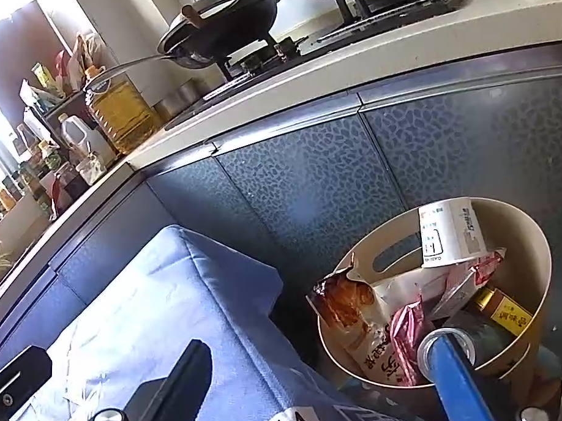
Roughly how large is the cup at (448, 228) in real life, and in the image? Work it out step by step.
Actual size ≈ 5.8 cm
Opposite edges: (442, 200), (456, 263)
Apparent size = √((456 - 442)² + (263 - 200)²) = 65 px
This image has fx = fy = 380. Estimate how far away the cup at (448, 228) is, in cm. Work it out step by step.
Depth = focal length × actual size / apparent size = 380 × 5.8 / 65 = 33.9 cm
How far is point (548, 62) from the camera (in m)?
0.30
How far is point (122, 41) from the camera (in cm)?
109.6
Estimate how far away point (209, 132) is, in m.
0.67
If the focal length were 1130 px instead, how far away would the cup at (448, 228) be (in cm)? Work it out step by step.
Depth = focal length × actual size / apparent size = 1130 × 5.8 / 65 = 100.8 cm
